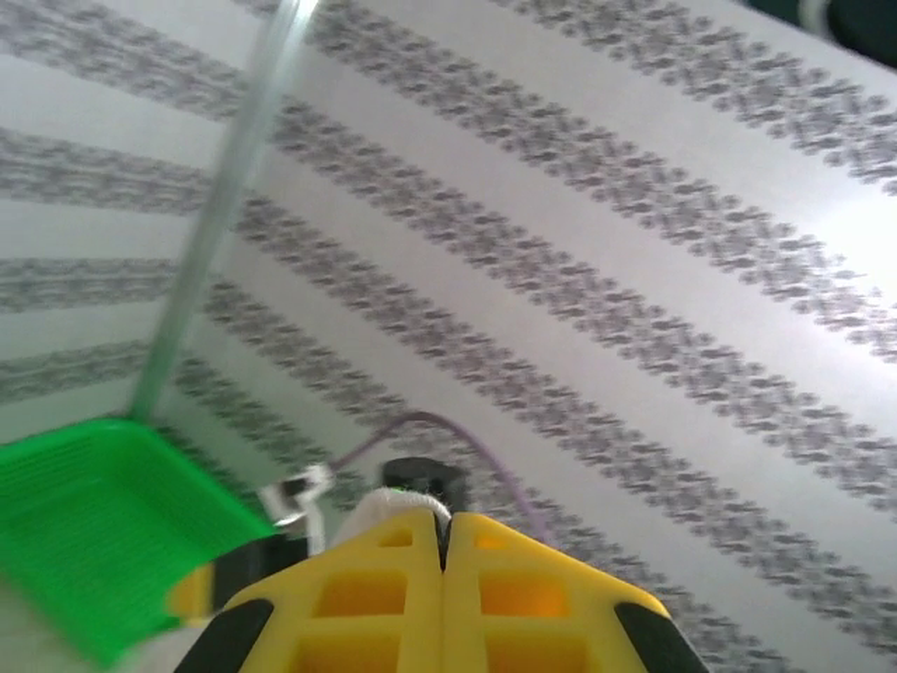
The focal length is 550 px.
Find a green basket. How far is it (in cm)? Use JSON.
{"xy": [110, 515], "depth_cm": 79.5}
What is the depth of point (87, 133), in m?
0.564
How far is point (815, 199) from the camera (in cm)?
54.0
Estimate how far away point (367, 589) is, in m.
0.073
